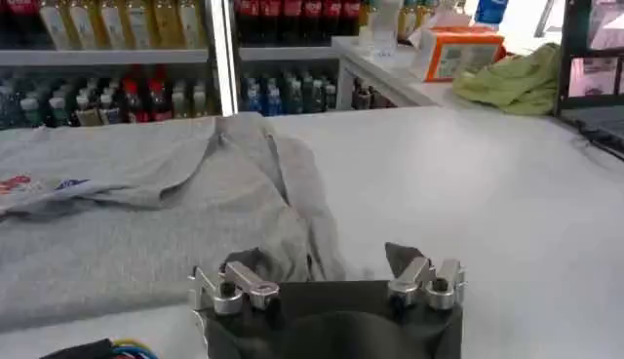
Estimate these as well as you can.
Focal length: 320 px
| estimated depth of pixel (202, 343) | 18 cm |
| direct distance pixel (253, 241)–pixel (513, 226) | 22 cm |
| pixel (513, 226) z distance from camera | 28 cm |
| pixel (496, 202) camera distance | 31 cm |
